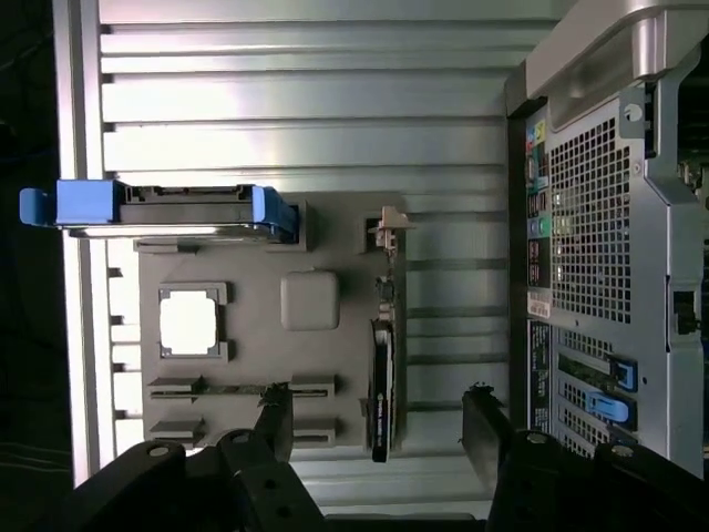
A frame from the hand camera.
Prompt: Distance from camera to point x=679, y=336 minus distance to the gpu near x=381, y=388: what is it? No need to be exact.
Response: -3 inches

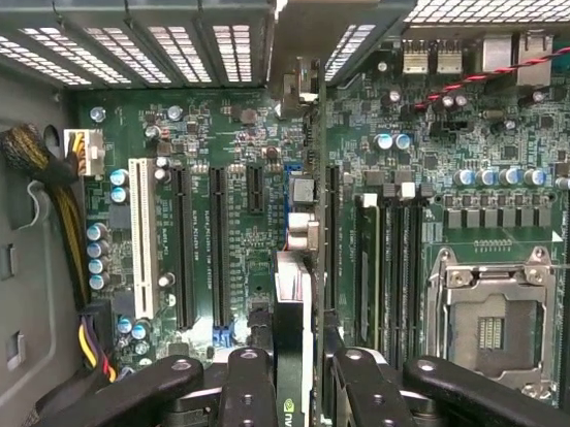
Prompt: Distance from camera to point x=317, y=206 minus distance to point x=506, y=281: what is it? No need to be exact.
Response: -4 inches

